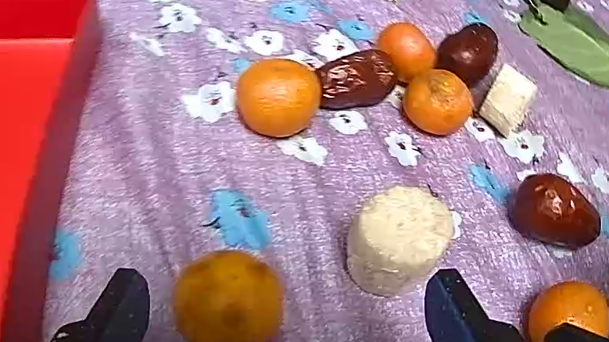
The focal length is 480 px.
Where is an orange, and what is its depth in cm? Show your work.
Pixel: (228, 302)
Endpoints: (172, 303), (284, 303)
Apparent span = 284 − 172 = 112 px
True span ≈ 3.3 cm
Depth = focal length × true span ÷ apparent span = 480 × 3.3 ÷ 112 = 14.1 cm
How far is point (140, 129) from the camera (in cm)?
19.8
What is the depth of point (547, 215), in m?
0.18
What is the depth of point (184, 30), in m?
0.25
